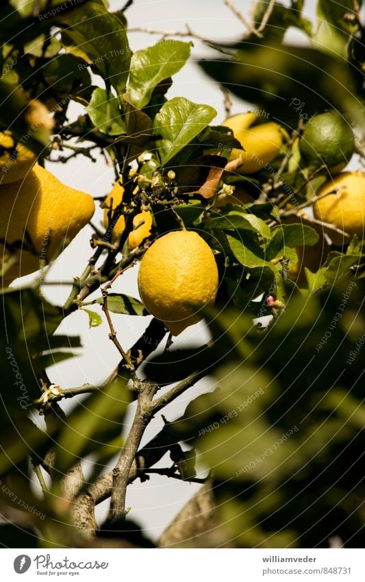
(1) How broad is the out-of-focus leaf near 287,80? [centimetres] No need to be exact.
Solution: About 5 centimeters.
(2) Can you estimate how wide the glossy green leaf near 155,68 actually is? [centimetres] No need to be exact.
Solution: About 4 centimeters.
(3) How far should the jaws open to grab the lemon near 178,278? [centimetres] No need to be exact.
Solution: About 7 centimeters.
